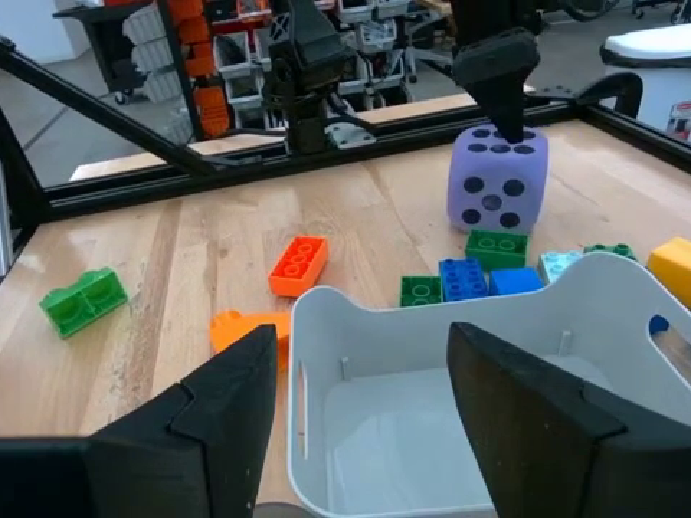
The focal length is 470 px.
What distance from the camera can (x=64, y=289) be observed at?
38.4 cm

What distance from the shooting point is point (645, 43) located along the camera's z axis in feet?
5.682

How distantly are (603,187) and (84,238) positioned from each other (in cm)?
57.0

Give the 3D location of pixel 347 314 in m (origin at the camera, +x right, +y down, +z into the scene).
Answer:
(0.001, 0.034, 0.284)

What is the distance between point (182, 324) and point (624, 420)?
1.192 feet

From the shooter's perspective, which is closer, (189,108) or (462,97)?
(462,97)

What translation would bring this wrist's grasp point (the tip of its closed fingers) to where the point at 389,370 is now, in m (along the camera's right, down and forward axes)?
(0.025, 0.055, 0.202)

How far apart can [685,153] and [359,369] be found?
432mm

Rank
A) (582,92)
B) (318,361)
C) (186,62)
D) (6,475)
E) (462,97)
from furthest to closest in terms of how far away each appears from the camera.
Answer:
(186,62) > (462,97) > (582,92) > (318,361) > (6,475)

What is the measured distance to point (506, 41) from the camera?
1.072ft

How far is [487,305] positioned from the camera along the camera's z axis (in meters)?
0.288

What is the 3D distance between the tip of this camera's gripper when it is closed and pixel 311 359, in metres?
0.165

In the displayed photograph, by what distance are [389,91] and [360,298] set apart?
2.003 meters

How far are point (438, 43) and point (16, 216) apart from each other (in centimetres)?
395.4

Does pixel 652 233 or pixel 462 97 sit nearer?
pixel 652 233

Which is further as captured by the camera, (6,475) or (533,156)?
(533,156)

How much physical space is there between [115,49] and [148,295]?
363.3cm

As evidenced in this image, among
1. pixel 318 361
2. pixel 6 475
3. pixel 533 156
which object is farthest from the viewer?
pixel 533 156

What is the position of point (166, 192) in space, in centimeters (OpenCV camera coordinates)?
(-22.7, -8.4, 57.3)

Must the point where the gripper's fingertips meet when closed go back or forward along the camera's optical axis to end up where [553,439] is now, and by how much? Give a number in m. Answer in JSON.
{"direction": "back", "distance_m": 0.042}

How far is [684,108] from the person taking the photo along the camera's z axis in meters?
1.796

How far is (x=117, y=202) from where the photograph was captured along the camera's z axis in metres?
0.566

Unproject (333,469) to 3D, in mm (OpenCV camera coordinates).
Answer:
(-7, 121, 265)

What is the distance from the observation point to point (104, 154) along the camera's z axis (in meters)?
2.854

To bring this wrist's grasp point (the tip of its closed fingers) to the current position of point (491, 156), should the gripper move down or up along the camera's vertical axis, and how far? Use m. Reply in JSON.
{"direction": "up", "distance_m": 0.104}

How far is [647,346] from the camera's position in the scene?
0.258 metres

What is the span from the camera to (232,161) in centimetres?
59.2
